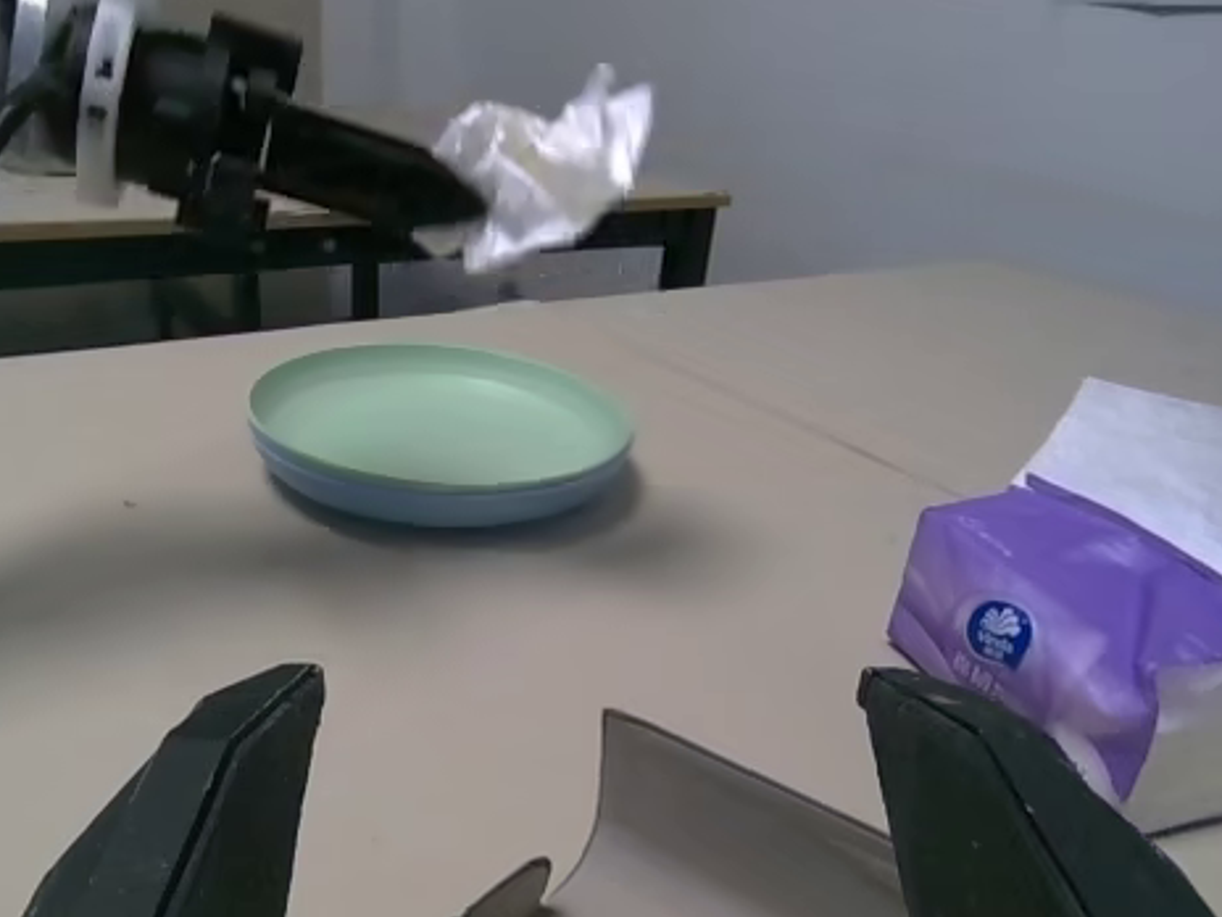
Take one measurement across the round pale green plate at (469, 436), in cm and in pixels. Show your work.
Physical size ≈ 18.2 cm
Endpoints: (251, 436), (633, 436)
Apparent size = 633 - 251 = 382 px
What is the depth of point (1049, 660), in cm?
32.2
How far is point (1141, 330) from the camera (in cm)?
92.0
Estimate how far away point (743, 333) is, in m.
0.800
